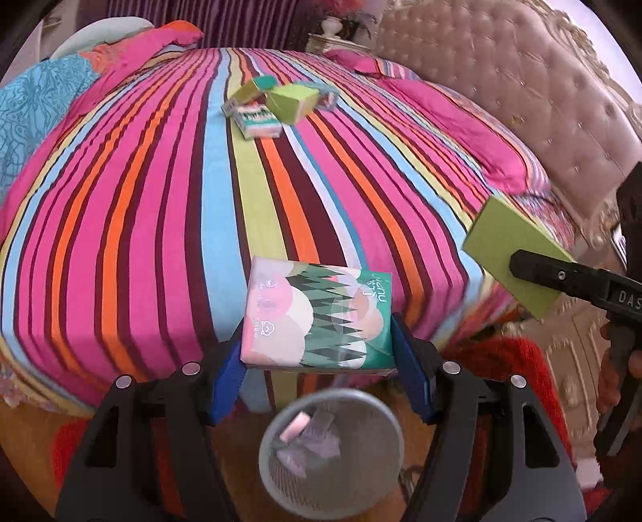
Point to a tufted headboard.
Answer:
(542, 80)

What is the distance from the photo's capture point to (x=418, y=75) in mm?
973

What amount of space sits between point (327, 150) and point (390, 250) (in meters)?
0.173

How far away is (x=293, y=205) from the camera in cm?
23.0

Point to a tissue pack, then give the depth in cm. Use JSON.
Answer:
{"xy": [317, 317], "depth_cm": 10.2}

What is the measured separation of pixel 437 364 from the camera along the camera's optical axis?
0.075 m

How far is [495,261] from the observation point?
0.438 feet

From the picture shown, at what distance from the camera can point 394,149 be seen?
0.378m

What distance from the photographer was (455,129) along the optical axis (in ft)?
1.913

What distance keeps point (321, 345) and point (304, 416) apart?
0.475 meters

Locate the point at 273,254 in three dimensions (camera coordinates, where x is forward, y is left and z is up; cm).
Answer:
(19.6, 3.7, 0.6)

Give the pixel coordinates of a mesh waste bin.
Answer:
(331, 450)

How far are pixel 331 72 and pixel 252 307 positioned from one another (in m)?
1.004

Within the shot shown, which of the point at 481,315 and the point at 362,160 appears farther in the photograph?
the point at 481,315

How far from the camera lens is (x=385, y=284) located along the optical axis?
11.6 centimetres

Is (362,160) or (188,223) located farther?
(362,160)

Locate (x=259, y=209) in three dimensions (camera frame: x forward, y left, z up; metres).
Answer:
(0.217, 0.055, 0.047)

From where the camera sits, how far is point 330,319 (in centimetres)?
10.3

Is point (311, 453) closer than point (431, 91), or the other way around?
point (311, 453)

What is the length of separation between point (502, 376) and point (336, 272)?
0.333 metres

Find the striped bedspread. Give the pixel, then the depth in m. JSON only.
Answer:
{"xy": [161, 201], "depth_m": 0.195}
